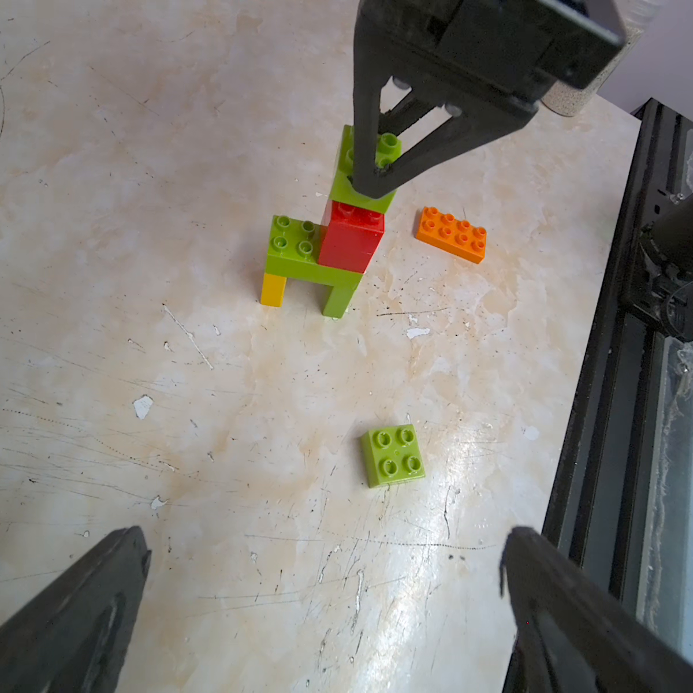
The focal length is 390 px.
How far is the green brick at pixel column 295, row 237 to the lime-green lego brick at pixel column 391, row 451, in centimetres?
That's roughly 14.1 cm.
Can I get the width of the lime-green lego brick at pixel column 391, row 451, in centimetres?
Probably around 3.5 cm.
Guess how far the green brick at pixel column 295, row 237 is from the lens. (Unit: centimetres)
Roughly 24.9 cm from the viewpoint.
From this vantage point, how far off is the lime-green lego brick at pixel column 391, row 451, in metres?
The lime-green lego brick at pixel column 391, row 451 sits about 0.243 m away.
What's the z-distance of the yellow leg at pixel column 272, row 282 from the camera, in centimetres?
Maybe 26.7 cm.
